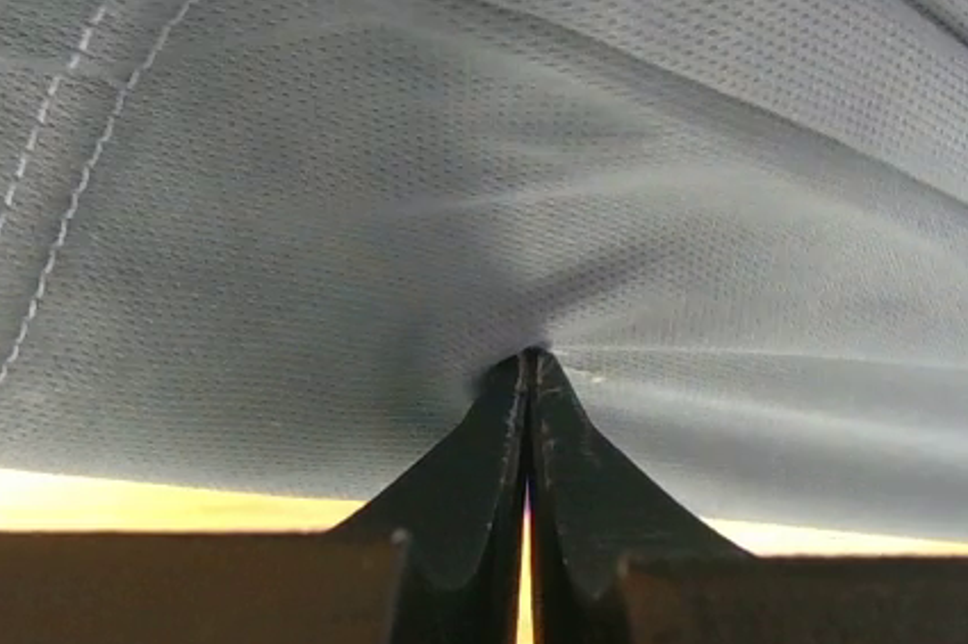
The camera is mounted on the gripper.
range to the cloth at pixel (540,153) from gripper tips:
2.0 inches
